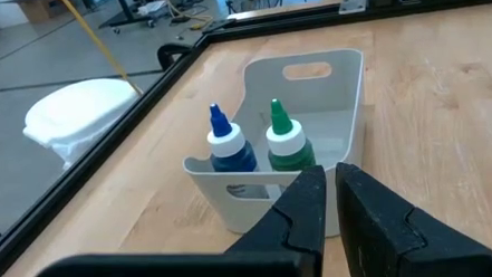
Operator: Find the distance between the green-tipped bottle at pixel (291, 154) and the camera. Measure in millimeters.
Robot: Depth: 265 mm.
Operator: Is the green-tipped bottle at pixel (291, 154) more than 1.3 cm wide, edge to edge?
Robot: yes
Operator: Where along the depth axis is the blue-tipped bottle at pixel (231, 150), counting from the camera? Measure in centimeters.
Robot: The depth is 27.9 cm.
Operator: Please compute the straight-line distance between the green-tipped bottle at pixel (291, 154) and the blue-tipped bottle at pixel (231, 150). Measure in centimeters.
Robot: That's roughly 4.9 cm.
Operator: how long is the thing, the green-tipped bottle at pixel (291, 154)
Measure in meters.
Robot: Looks like 0.053 m.
